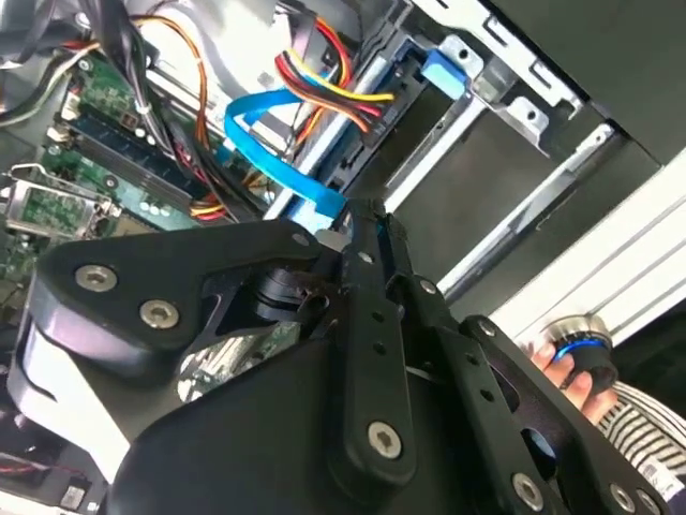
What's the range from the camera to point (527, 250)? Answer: Its depth is about 6.9 inches.
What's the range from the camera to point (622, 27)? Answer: Its depth is about 5.2 inches.
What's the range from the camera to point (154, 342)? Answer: Its depth is about 2.6 inches.
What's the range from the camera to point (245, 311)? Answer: Its depth is about 4.1 inches.
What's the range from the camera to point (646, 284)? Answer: Its depth is about 15.7 inches.
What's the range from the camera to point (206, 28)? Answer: Its depth is about 11.2 inches.
